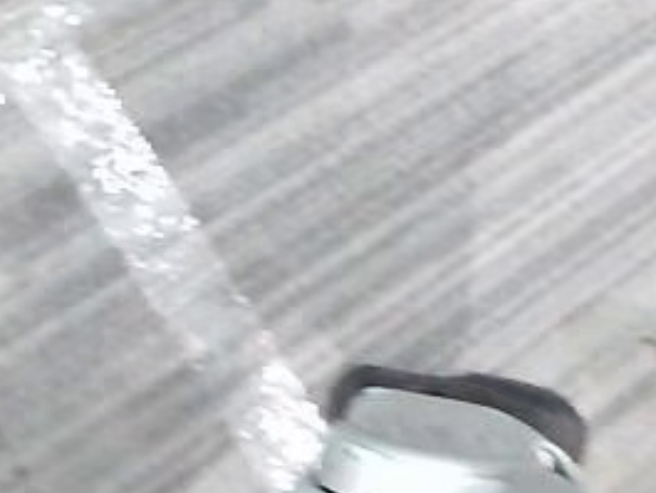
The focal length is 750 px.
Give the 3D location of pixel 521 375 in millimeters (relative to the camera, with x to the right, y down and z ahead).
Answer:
(137, 93, 538)

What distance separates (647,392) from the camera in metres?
0.529

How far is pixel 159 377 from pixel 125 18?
0.832 ft

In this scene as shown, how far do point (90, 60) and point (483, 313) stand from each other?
33.4 cm

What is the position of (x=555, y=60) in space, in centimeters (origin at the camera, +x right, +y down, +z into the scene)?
(17.1, -14.1, 54.4)

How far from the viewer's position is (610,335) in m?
0.531

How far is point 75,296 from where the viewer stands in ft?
1.889

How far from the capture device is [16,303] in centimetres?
57.9

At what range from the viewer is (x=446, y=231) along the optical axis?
549 mm

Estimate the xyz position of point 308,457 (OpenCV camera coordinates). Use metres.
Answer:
(-0.009, 0.140, 0.555)

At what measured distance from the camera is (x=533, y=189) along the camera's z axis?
1.777 ft

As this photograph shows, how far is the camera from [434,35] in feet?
1.823

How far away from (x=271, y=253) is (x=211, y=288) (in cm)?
4.5

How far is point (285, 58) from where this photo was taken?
22.30 inches

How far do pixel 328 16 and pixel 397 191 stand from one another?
0.144 metres

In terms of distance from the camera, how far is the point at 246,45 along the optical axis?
57.0cm

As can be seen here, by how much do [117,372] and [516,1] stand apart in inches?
15.15
